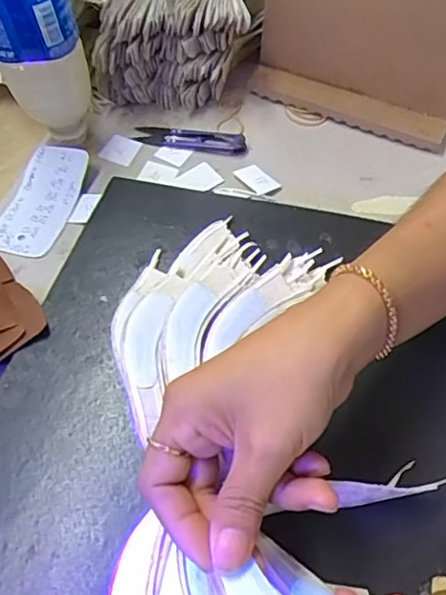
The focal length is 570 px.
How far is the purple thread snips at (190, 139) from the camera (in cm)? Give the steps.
Edge pixels: (136, 136), (247, 145)
True span ≈ 9.8 cm
Span in the image = √((247 - 136)² + (145 - 136)²) = 111 px
Distance from the camera = focal length × true span / span in the image = 570 × 9.8 / 111 = 50.3 cm
